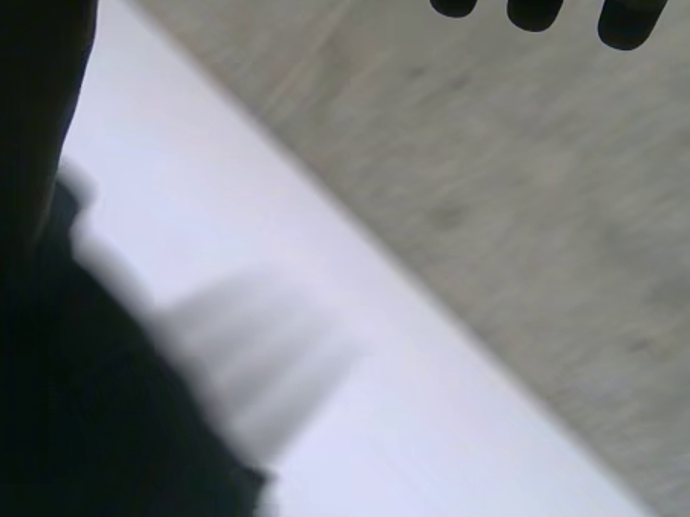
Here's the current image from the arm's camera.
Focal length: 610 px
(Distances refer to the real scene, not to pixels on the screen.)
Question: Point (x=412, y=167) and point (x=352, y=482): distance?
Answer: 33.2cm.

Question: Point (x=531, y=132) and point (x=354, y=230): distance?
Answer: 18.8cm.

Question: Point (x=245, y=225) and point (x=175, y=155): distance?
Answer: 7.5cm.

